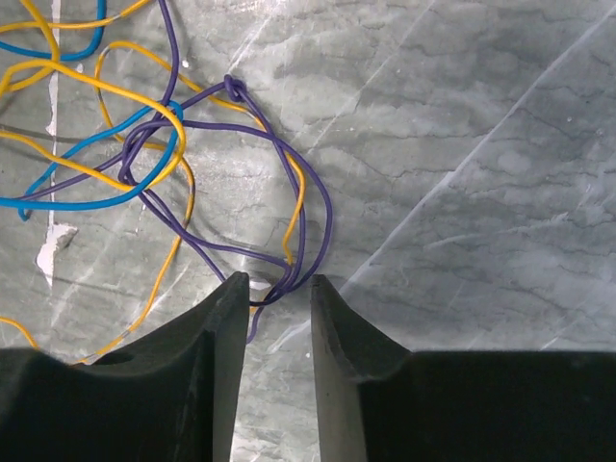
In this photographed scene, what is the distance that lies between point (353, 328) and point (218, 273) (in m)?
0.082

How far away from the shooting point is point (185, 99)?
5.35 inches

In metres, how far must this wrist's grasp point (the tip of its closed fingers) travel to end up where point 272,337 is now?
0.034

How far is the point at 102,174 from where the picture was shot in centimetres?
14.7

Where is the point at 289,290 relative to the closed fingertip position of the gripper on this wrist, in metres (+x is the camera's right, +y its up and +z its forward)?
(0.003, -0.005, 0.012)

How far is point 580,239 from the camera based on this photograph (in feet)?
0.471

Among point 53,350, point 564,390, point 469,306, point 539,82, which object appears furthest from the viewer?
point 53,350

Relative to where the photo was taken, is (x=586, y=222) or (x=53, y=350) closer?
(x=586, y=222)

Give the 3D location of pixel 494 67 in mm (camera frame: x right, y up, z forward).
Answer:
(55, 48, 125)

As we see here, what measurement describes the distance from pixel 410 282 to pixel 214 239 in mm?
75

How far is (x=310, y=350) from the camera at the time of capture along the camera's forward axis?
6.80 inches

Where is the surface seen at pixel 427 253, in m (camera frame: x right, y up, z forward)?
(0.043, -0.008, 0.151)

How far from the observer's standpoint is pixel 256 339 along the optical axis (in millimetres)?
173

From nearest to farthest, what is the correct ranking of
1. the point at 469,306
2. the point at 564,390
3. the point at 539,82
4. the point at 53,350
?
the point at 564,390 → the point at 539,82 → the point at 469,306 → the point at 53,350

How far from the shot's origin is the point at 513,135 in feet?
0.433

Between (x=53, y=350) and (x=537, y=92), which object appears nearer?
(x=537, y=92)

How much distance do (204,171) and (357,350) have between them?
0.299 ft

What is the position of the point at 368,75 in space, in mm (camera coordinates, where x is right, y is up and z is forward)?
(18, 48, 128)

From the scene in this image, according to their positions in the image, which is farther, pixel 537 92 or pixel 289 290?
pixel 289 290

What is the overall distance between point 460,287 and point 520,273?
2.1 centimetres

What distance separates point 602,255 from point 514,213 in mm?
35

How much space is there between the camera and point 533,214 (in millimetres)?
141

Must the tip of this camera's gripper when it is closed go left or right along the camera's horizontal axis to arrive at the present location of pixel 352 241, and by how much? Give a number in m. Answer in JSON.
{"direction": "right", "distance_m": 0.027}

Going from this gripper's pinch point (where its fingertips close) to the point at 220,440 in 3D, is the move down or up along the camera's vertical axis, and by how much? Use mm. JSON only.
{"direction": "down", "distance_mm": 29}

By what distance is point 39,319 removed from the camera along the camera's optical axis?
0.179m

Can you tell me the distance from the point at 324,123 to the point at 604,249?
0.105 m

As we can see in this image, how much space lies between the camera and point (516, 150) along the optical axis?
134 mm
